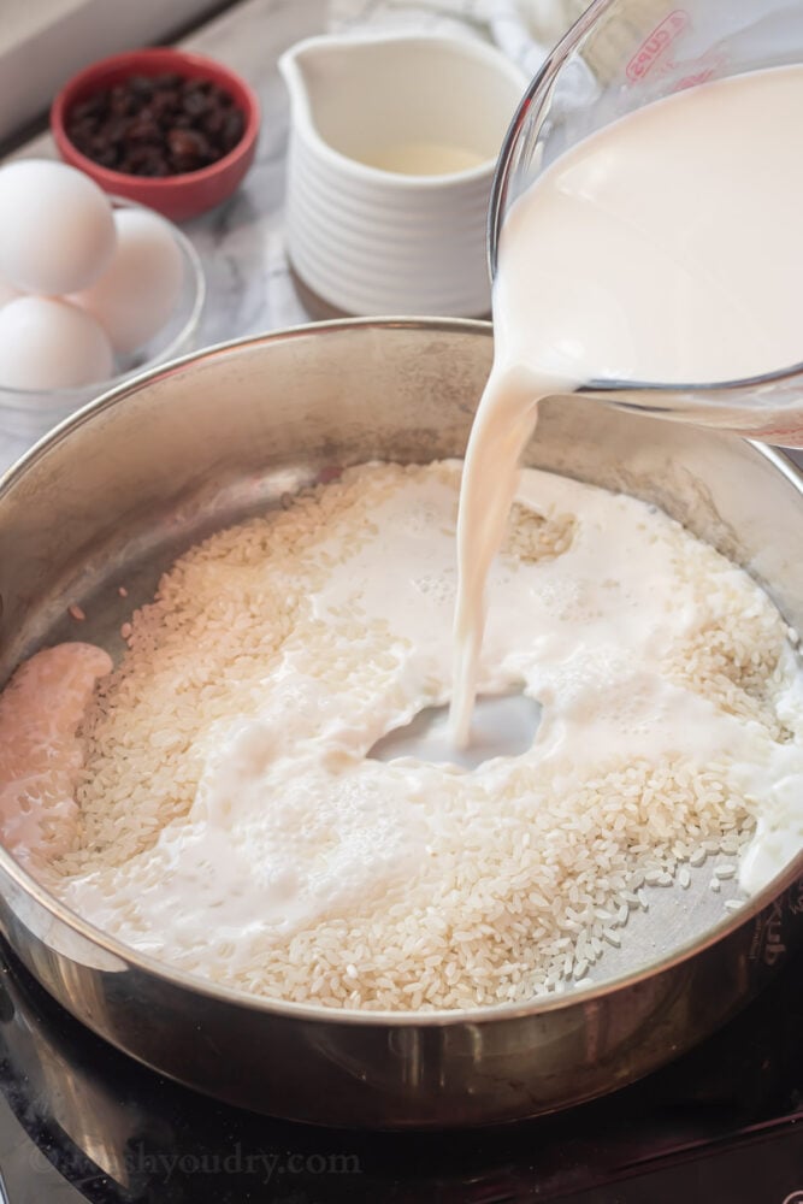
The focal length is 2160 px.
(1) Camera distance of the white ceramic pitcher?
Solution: 81.6 cm
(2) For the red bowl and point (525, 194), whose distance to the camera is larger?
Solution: the red bowl
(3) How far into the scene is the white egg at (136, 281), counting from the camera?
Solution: 78.2 cm
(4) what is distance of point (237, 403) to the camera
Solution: 73.5 cm
